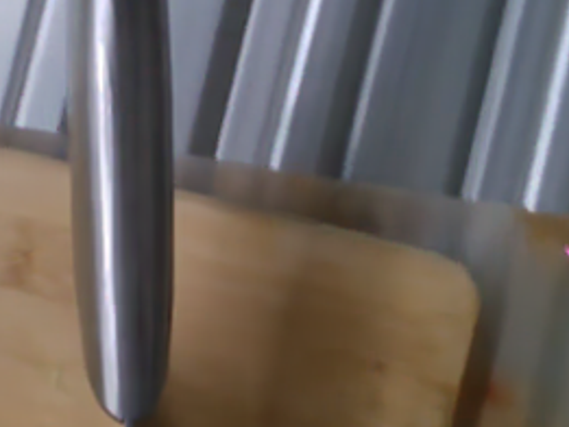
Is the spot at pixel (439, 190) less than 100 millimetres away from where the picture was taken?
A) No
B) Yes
A)
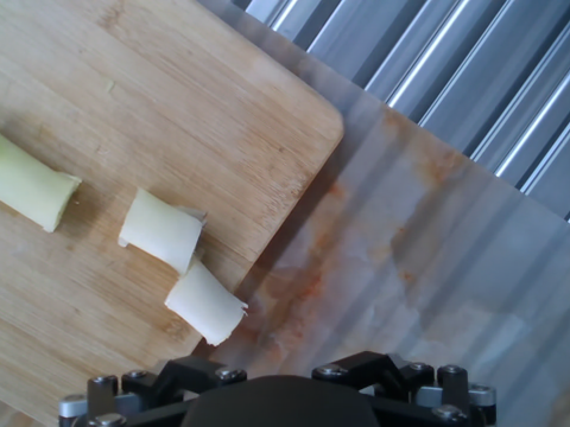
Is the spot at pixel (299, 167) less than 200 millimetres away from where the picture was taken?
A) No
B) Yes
A)
